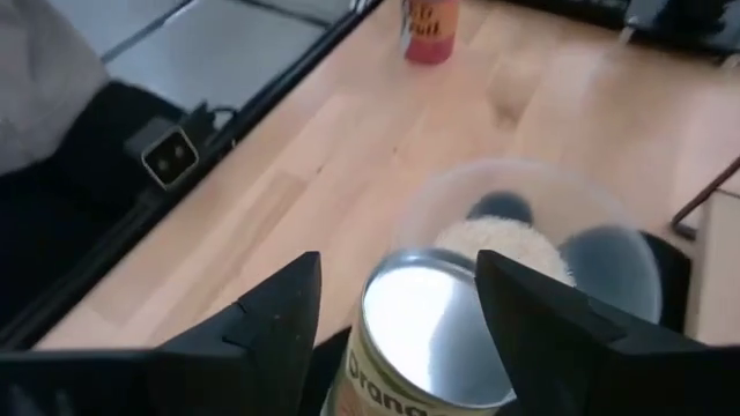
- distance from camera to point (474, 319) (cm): 14.2
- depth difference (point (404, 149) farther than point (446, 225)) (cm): 8.1
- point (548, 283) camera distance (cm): 8.1
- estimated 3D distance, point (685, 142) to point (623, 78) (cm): 9.8
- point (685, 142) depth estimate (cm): 35.3
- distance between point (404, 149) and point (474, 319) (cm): 24.4
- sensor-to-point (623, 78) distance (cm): 40.6
